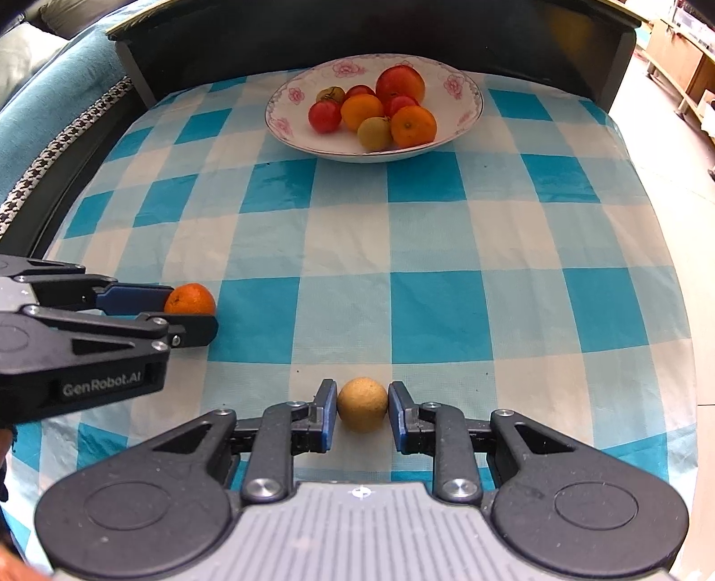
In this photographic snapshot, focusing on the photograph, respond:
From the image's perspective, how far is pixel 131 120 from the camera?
40.2 cm

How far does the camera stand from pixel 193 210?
245mm

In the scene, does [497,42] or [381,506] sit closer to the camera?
[381,506]

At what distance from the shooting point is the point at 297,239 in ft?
0.723

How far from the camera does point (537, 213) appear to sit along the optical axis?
0.206m

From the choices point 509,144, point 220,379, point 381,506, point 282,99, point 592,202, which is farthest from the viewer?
point 282,99

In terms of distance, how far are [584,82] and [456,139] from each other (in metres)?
0.211

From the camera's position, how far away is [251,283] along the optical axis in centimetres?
20.8

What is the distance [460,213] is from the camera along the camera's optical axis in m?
0.215

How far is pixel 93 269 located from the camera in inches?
9.01

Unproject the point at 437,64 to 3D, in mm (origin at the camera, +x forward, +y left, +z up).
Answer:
(263, -76, 220)

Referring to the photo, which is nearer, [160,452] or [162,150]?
[160,452]

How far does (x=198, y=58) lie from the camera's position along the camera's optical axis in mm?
322

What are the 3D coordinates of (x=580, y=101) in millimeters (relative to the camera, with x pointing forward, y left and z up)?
(269, -247, 217)

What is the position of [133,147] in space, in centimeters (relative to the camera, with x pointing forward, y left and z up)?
(30.7, 26.5, 17.5)

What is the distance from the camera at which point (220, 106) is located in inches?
12.73

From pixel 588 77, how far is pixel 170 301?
17.87 inches

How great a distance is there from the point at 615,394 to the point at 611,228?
122mm

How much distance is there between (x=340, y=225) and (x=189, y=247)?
0.115m

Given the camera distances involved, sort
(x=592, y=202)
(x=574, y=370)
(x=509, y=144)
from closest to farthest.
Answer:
(x=574, y=370), (x=592, y=202), (x=509, y=144)

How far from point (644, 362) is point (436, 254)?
0.501 ft

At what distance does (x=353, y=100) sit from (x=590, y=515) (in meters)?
0.276

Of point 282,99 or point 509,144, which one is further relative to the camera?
point 282,99
